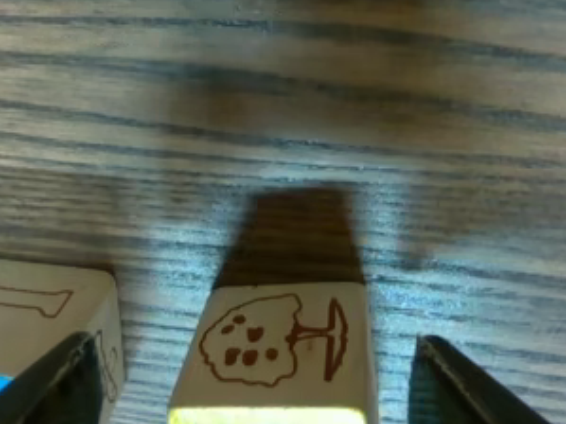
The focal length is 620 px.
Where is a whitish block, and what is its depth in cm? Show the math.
Position in the image: (271, 404)
Edge pixels: (178, 384), (375, 384)
Size in pixels = 375 - 178 = 197 px
True size ≈ 3.0 cm
Distance = focal length × true size / size in pixels = 620 × 3.0 / 197 = 9.4 cm
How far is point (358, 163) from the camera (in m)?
0.104
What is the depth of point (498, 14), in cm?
9.1
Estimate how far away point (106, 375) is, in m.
0.118
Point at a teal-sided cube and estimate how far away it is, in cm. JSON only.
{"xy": [16, 305], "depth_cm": 10.9}
